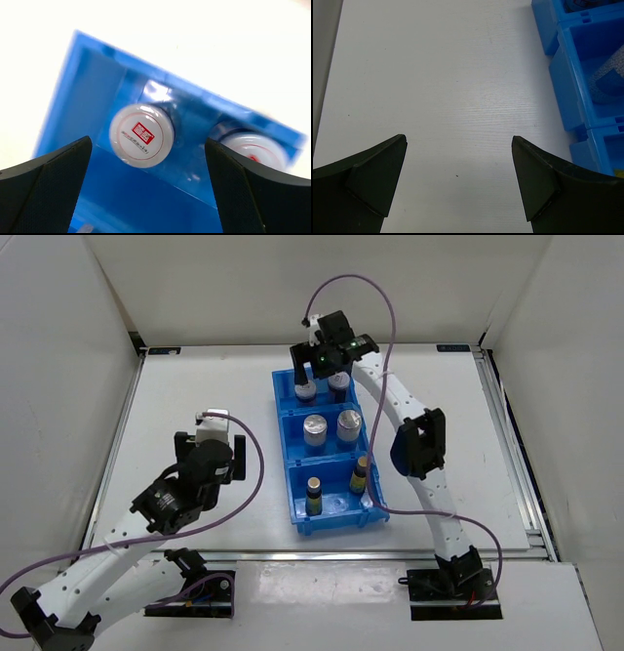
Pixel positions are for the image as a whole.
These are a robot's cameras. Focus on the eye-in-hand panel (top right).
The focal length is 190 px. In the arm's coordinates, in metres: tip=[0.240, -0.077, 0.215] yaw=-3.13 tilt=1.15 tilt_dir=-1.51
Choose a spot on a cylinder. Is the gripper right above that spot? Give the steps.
Cylinder: pixel (607, 82)
Spot straight below the gripper: (474, 156)
Error right in the image ≈ 0.205 m
Error up in the image ≈ 0.104 m
Image right, in the arm's axes = (cos(yaw), sin(yaw)) = (cos(-3.13), sin(-3.13)) = (-1.000, -0.012)
Image up, in the arm's axes = (-sin(yaw), cos(yaw)) = (0.012, -1.000)
Move = error right · image right + error up · image up = 0.205 · (-1.000, -0.012) + 0.104 · (0.012, -1.000) = (-0.204, -0.106) m
Target = tip + move = (0.240, -0.077) + (-0.204, -0.106) = (0.036, -0.183) m
Length of the move = √((-0.204)² + (-0.106)²) = 0.230 m
Lined up (within 0.02 m)? 0.230 ≥ 0.02, so no
